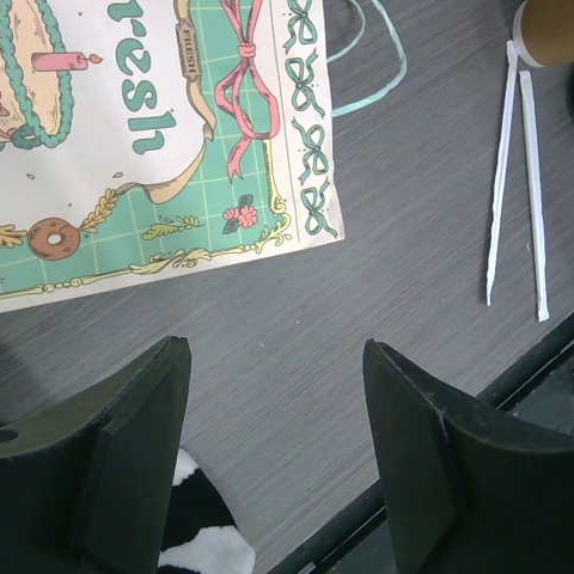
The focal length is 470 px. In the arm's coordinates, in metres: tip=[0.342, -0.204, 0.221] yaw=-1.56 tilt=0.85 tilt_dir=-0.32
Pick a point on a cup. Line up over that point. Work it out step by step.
Cup: pixel (556, 32)
Where the gripper would land: (178, 290)
Gap right in the image ≈ 0.301 m
Gap up in the image ≈ 0.210 m
Image right, in the arm's axes = (cos(yaw), sin(yaw)) = (cos(-1.56), sin(-1.56)) = (0.011, -1.000)
Image up, in the arm's axes = (-sin(yaw), cos(yaw)) = (1.000, 0.011)
Move = gap right × image right + gap up × image up = 0.301 × (0.011, -1.000) + 0.210 × (1.000, 0.011) = (0.213, -0.299) m
New position = tip + move = (0.342, -0.204) + (0.213, -0.299) = (0.555, -0.503) m
Distance to move = √(0.213² + (-0.299)²) = 0.367 m
Already lined up (within 0.02 m)? 0.367 ≥ 0.02, so no
